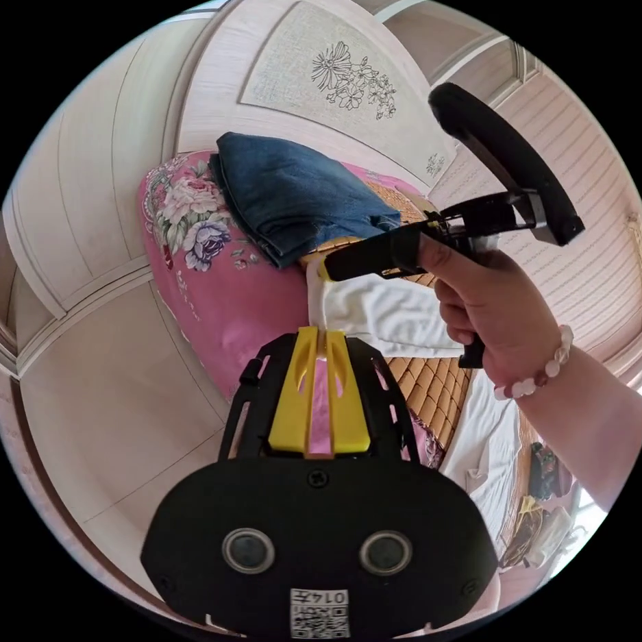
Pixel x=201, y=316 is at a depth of 20.3 cm.
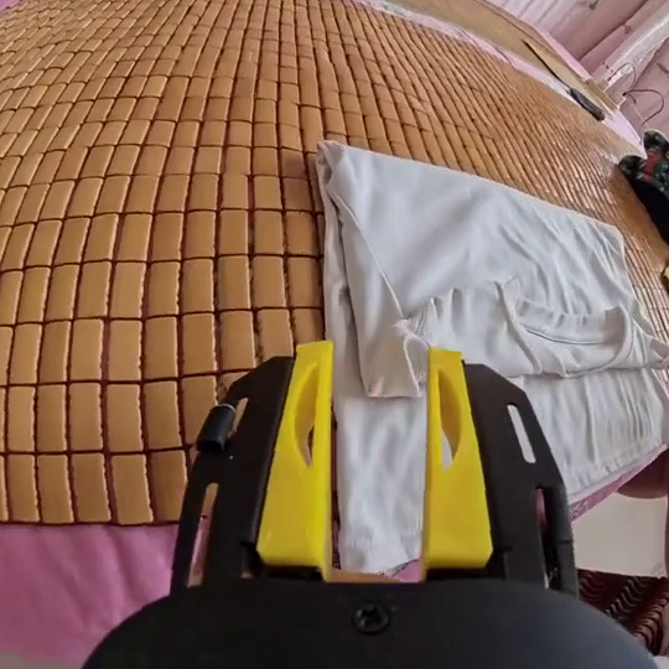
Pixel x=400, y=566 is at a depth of 19.3 cm.
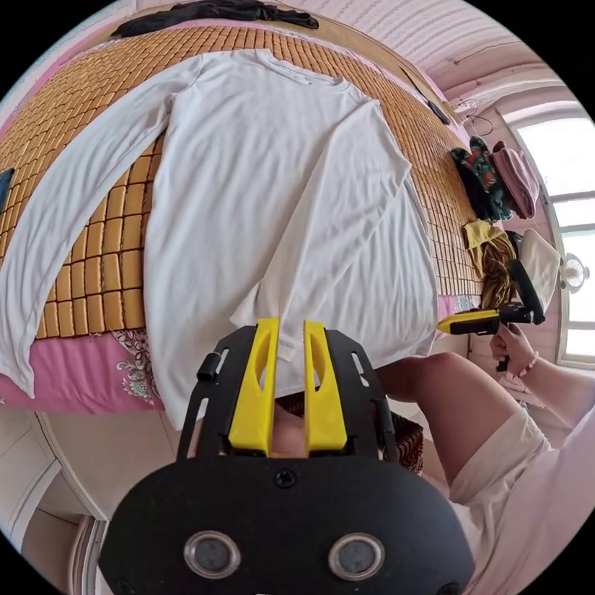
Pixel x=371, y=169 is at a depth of 31.0 cm.
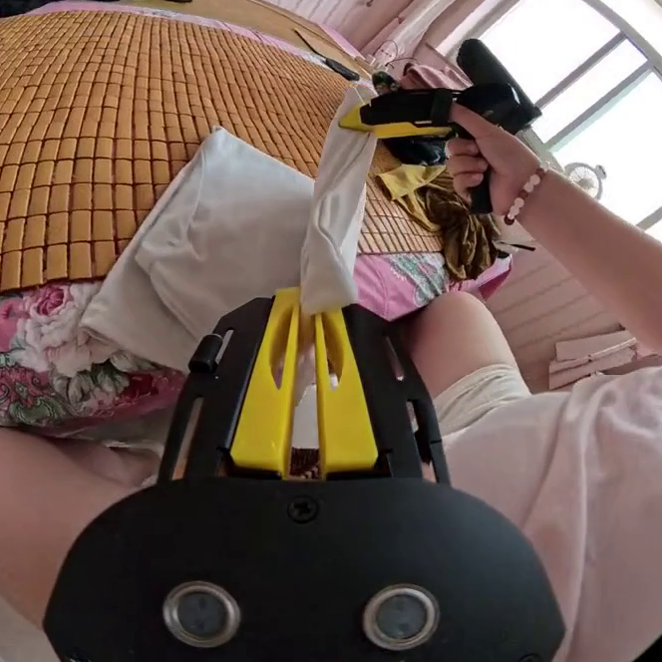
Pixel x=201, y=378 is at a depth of 7.9 cm.
